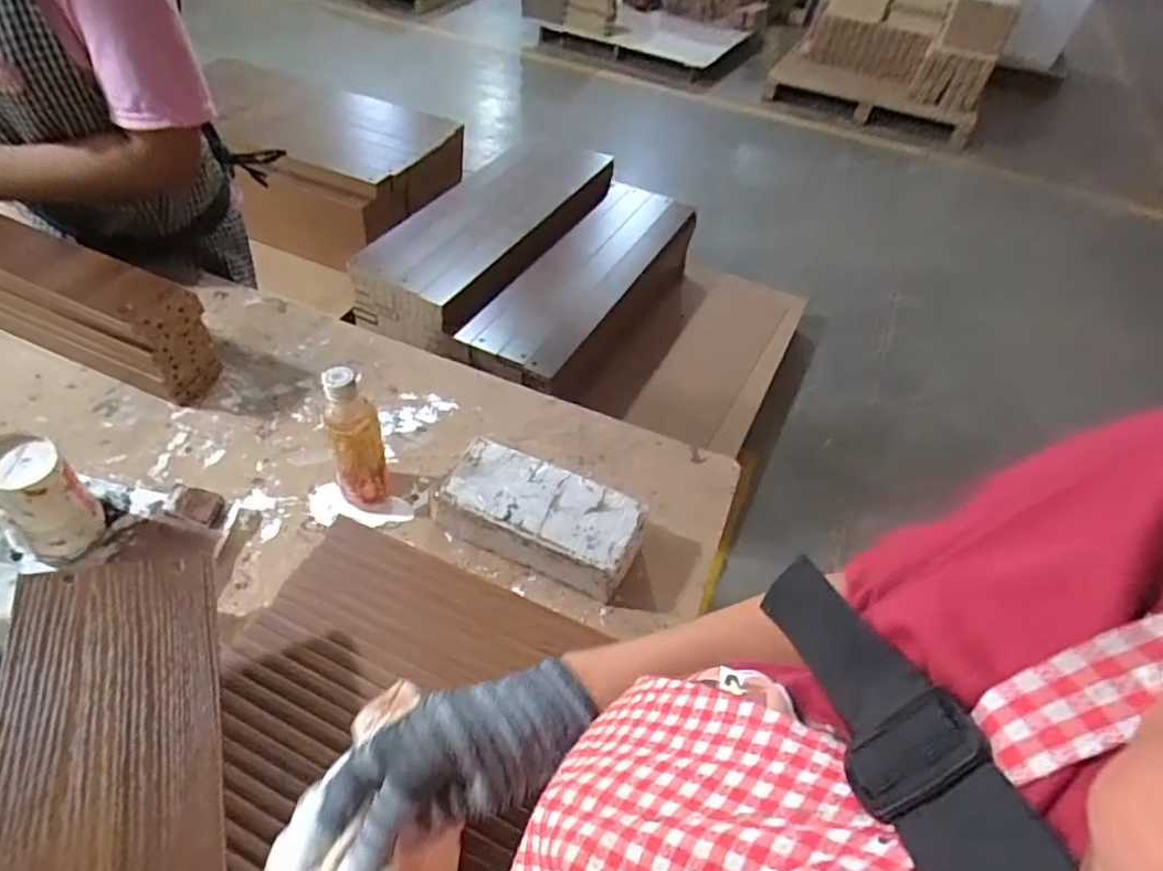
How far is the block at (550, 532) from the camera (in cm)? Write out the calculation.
Opposite edges: (447, 477), (634, 560)
Actual size: about 21.6 cm
Size in pixels = sqrt((634 - 447)^2 + (560 - 477)^2) = 205 px
Focal length: about 650 px
Distance = focal length * actual size / size in pixels = 650 * 21.6 / 205 = 68.5 cm
